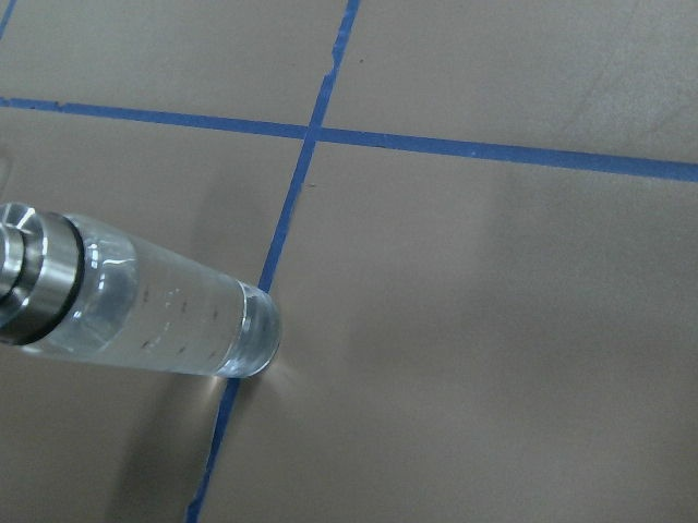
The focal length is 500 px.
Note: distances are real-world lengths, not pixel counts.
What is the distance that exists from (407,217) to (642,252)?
0.129 meters

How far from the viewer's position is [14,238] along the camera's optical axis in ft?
0.588

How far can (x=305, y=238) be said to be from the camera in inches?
13.13

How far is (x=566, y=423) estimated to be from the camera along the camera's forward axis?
0.255 meters

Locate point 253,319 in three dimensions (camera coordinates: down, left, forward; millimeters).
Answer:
(35, 56, 294)

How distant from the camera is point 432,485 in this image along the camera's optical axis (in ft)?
0.882

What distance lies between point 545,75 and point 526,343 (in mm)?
161

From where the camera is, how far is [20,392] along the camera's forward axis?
38.6 cm

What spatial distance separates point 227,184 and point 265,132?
4.7 centimetres

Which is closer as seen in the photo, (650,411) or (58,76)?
(650,411)

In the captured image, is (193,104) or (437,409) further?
(193,104)

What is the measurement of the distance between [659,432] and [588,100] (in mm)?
182

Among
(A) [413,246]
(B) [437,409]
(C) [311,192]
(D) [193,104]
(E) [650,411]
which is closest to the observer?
(E) [650,411]

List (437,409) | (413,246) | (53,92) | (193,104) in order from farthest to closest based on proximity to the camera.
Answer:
1. (53,92)
2. (193,104)
3. (413,246)
4. (437,409)

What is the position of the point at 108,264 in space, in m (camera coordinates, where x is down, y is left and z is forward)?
(0.002, 0.097, 0.202)

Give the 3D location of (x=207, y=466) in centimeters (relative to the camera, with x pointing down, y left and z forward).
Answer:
(13.0, 8.9, 31.6)

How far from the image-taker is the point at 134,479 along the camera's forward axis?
0.332 meters

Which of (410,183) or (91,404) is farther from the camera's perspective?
(91,404)

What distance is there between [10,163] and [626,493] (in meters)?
0.532

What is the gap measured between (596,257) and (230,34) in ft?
1.046

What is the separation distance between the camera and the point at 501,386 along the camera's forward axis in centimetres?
27.0

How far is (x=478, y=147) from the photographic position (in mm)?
307

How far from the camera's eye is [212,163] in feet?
1.235
